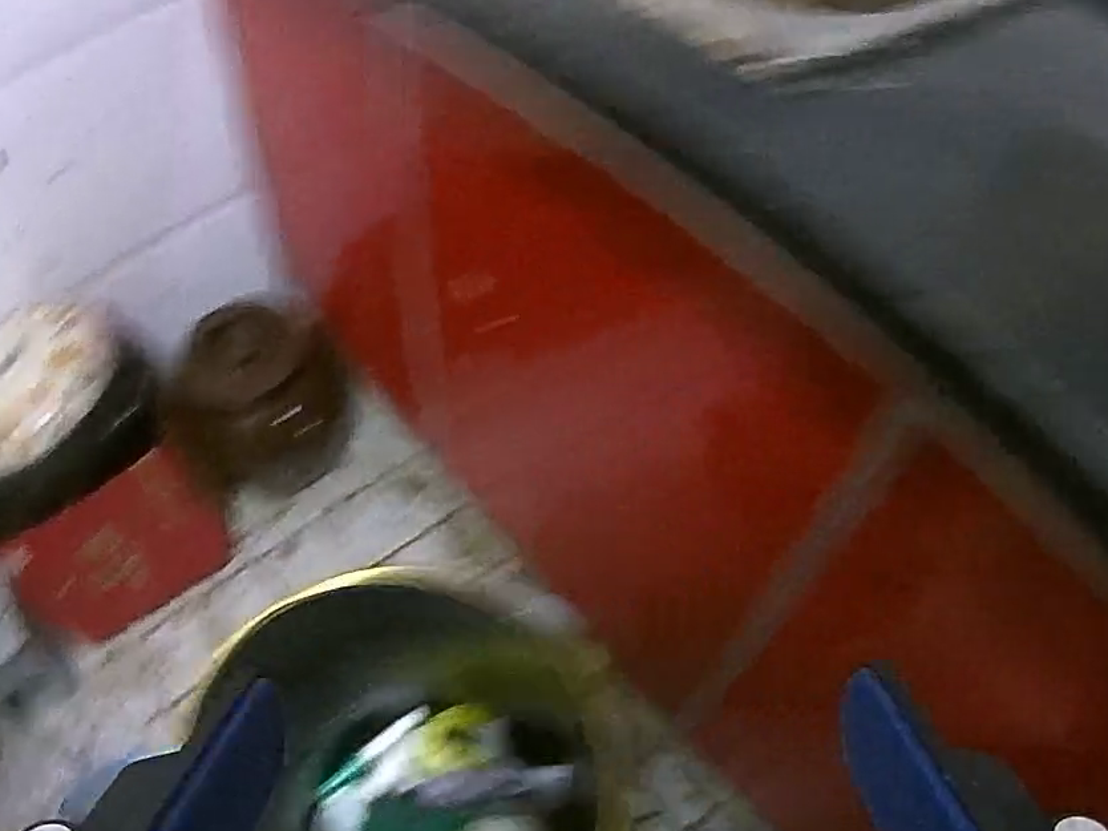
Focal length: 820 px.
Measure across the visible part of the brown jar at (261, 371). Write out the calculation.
True span ≈ 22.6 cm
Edge pixels: (247, 483), (271, 304)
Span in the image = √((271 − 247)² + (483 − 304)²) = 181 px
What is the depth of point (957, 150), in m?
0.279
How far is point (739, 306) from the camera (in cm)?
36.0
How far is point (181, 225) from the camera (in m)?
0.911
